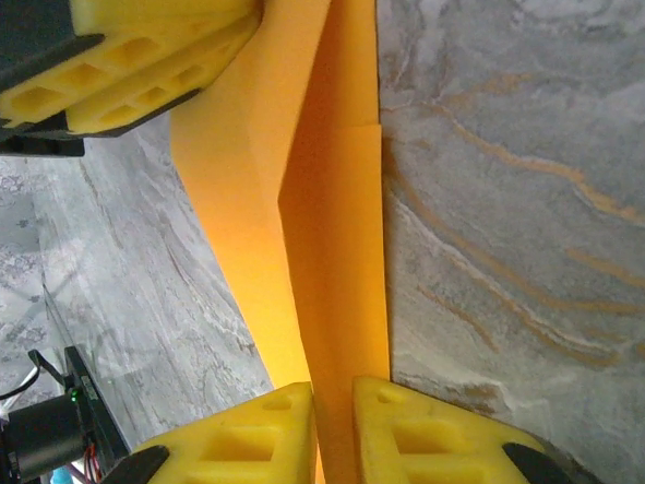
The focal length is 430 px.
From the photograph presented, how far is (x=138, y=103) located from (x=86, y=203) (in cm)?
22.6

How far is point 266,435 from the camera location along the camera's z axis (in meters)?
0.071

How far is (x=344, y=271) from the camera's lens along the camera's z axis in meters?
0.093

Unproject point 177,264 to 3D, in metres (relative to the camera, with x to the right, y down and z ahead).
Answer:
(-0.062, 0.010, 0.184)

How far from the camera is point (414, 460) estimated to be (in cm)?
6.0

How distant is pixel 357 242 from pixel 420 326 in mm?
21

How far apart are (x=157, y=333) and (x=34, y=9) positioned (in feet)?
0.573

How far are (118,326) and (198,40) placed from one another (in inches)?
9.66

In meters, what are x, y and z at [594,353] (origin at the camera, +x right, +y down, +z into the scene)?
(0.038, 0.016, 0.059)

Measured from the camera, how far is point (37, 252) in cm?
63.1

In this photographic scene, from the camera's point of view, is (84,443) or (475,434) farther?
(84,443)

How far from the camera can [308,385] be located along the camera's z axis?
0.286 feet

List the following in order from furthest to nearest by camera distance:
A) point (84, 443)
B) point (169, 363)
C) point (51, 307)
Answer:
point (51, 307)
point (84, 443)
point (169, 363)

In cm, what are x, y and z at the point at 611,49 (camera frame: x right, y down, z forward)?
(3.6, -2.4, 5.2)

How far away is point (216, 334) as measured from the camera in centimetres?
16.3

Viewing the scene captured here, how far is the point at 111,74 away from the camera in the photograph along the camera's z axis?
0.097 metres

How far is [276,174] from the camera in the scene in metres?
0.109

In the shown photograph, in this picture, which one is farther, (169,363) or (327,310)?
(169,363)

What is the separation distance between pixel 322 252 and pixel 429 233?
0.027m

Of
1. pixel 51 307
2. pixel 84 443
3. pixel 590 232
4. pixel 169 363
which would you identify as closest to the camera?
pixel 590 232

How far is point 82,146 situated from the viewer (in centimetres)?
15.5

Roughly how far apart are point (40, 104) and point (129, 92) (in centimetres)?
2.1

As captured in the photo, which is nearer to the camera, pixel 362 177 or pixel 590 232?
pixel 590 232
